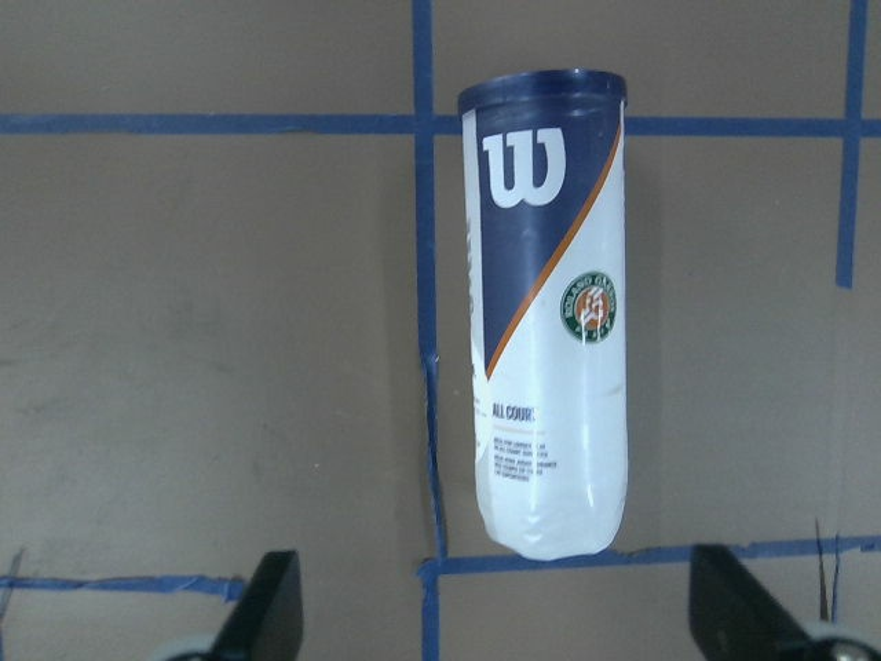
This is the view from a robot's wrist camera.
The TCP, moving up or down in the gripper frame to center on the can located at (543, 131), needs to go 0.128 m up.
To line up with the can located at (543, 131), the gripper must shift right.
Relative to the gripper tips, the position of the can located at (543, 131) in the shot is higher.
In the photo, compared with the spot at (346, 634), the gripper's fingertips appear higher.
